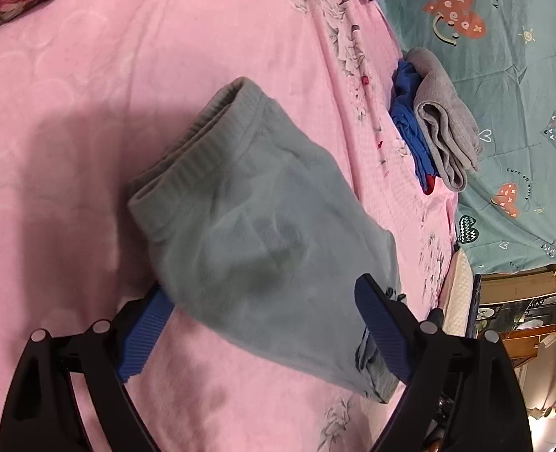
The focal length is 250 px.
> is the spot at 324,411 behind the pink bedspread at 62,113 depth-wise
yes
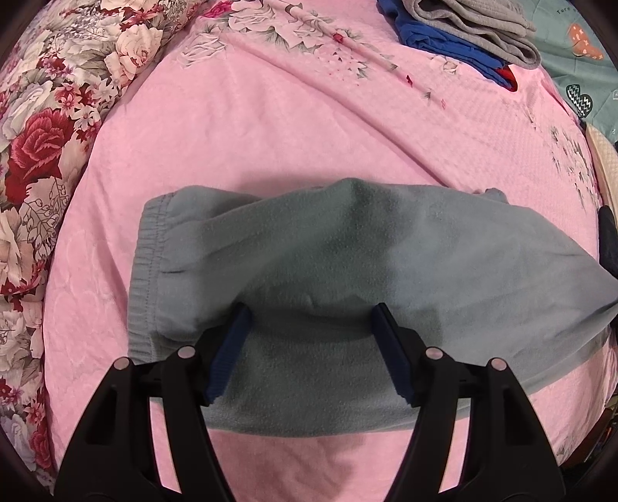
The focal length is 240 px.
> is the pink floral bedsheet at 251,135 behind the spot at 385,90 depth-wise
no
